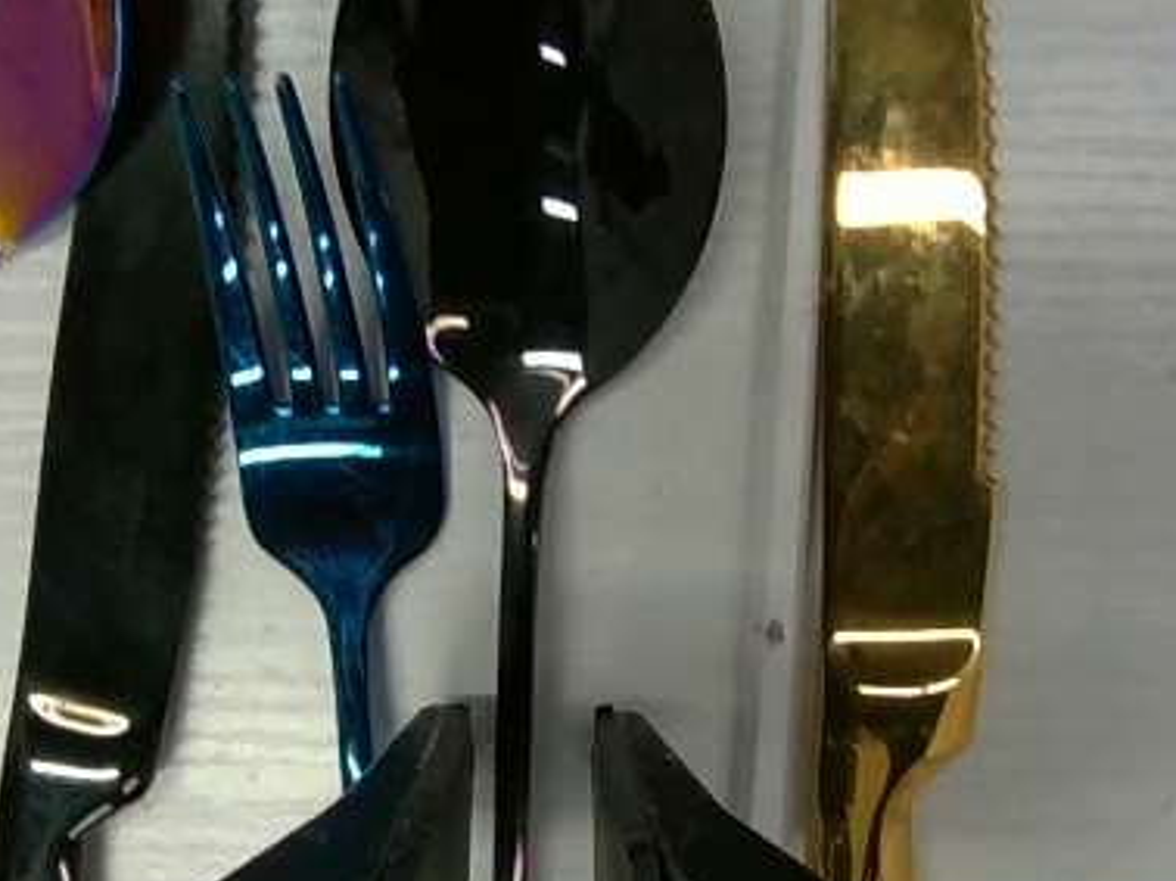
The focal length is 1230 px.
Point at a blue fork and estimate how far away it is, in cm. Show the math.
Location: (340, 452)
Opposite edges: (236, 441), (435, 408)
Span in the image = sqrt((435 - 236)**2 + (441 - 408)**2) = 202 px
Real span ~ 2.3 cm
Depth = focal length * real span / span in the image = 1230 * 2.3 / 202 = 14.0 cm
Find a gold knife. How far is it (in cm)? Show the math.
Location: (906, 266)
Opposite edges: (823, 370), (991, 372)
Span in the image = sqrt((991 - 823)**2 + (372 - 370)**2) = 168 px
Real span ~ 1.8 cm
Depth = focal length * real span / span in the image = 1230 * 1.8 / 168 = 13.2 cm
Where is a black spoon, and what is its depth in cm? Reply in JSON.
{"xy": [527, 54], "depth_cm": 12.2}
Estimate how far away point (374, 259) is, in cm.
13.0
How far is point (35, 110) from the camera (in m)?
0.123
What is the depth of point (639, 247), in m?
0.129
